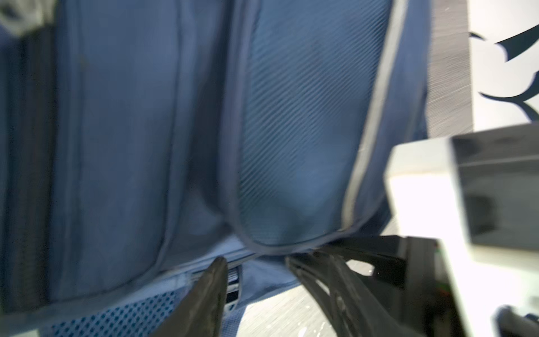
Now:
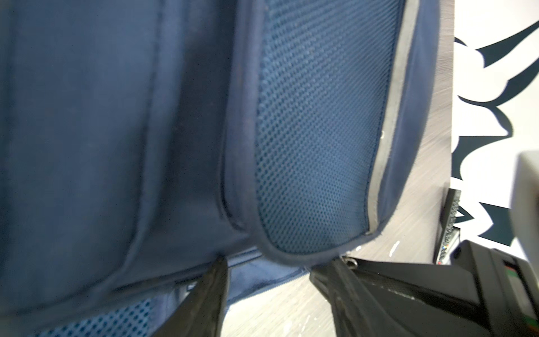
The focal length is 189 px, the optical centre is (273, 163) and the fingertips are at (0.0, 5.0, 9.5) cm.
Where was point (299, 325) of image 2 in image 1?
[314, 331]
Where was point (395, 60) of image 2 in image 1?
[378, 79]
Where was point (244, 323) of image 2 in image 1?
[260, 327]
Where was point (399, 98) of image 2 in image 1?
[379, 115]
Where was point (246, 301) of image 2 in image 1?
[260, 304]
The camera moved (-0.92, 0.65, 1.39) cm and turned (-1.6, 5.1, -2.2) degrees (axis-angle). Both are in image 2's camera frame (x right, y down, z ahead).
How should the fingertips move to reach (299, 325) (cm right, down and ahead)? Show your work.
Same point in image 1: (314, 331)
Lens distortion: small
Corrected for the turn = (314, 331) rotated by (1.6, -5.1, 2.2) degrees = (290, 321)
Shift in x = 290 − 299 = -9 px, too small to triangulate
Depth ≈ 22.1 cm
Right of the camera ≈ 3.1 cm
Down from the camera ≈ 17.9 cm
From the fingertips = (right, down, depth) − fingertips = (3.1, 17.9, 22.1) − (0.0, 5.0, 9.5) = (3.1, 12.9, 12.6) cm
Is that point where the fingertips would close? no
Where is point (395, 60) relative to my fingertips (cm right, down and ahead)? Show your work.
Same point in image 1: (378, 79)
Lens distortion: small
Corrected for the turn = (378, 79) rotated by (1.6, -5.1, 2.2) degrees = (361, 80)
Shift in x = 361 − 395 = -34 px
Pixels from centre = 361 − 273 = 88 px
Depth = (focal length × move right − pixels from centre × move ahead) / shift = (189 × (-0.92) − 88 × 1.39) / (-34) = (-173.88 − 122.32) / (-34) = -296.2 / (-34) = 8.7 cm
Right of the camera ≈ 5.7 cm
Down from the camera ≈ -4.5 cm
From the fingertips = (right, down, depth) − fingertips = (5.7, -4.5, 8.7) − (0.0, 5.0, 9.5) = (5.7, -9.5, -0.8) cm
Is that point where the fingertips would close? no
